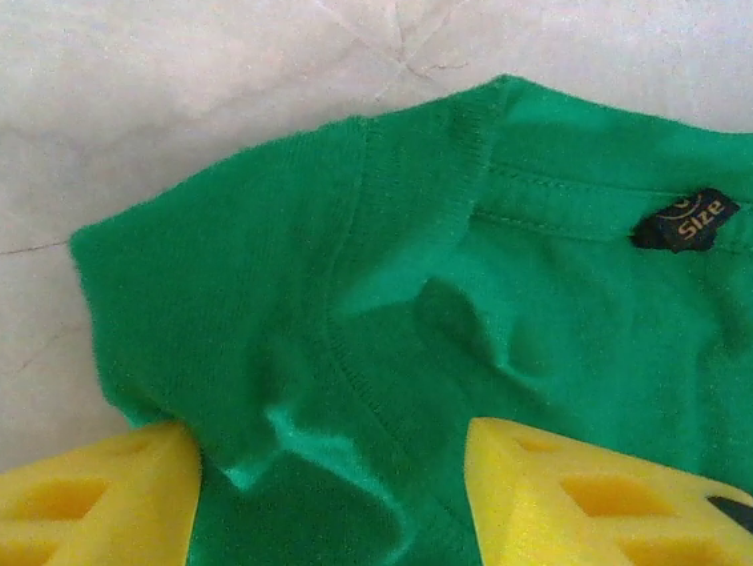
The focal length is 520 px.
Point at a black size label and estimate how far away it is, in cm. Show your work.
Location: (687, 219)
Edges: (645, 248), (736, 203)
Size in pixels = √((736 − 645)² + (248 − 203)²) = 102 px
Real size ≈ 2.3 cm
Depth = focal length × real size ÷ size in pixels = 520 × 2.3 ÷ 102 = 11.7 cm
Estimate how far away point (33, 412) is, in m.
0.09
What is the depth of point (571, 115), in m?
0.11
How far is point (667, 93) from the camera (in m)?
0.13
